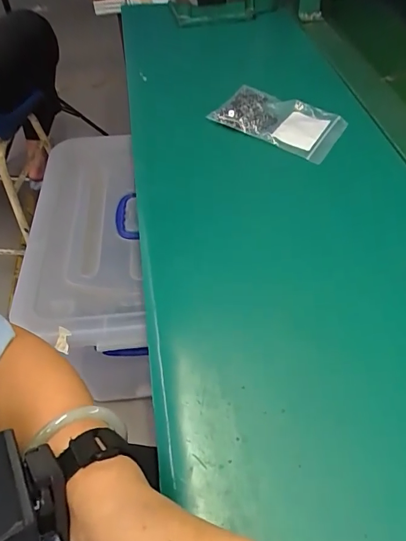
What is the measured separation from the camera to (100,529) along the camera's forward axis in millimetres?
196

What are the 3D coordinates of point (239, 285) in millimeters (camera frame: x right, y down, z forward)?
(66, 27, 745)

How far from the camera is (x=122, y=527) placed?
19.1 centimetres

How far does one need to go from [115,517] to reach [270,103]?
47.8cm

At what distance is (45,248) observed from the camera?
3.076 feet

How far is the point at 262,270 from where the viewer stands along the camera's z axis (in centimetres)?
70.4

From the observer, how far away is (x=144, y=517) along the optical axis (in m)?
0.191

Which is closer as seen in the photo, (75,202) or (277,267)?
(277,267)

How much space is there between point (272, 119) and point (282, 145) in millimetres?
55

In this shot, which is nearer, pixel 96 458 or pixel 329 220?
pixel 96 458

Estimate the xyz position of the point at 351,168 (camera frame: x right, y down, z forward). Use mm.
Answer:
(174, -119, 483)

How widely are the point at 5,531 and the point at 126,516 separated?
0.180 ft

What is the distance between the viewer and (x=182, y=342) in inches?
31.91

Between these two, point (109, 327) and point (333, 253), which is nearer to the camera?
point (333, 253)

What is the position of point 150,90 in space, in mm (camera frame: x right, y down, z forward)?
(-109, -374, 857)

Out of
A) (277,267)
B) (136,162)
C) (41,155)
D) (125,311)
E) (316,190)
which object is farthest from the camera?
(41,155)

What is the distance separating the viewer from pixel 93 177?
1.084m

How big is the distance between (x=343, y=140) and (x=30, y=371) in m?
0.423

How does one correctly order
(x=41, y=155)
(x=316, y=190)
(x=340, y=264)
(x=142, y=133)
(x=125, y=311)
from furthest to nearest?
(x=41, y=155)
(x=142, y=133)
(x=125, y=311)
(x=340, y=264)
(x=316, y=190)

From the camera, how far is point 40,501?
207mm

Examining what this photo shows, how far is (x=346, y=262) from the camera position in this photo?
0.609 meters

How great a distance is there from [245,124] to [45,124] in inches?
42.49

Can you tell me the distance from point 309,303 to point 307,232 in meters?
0.139
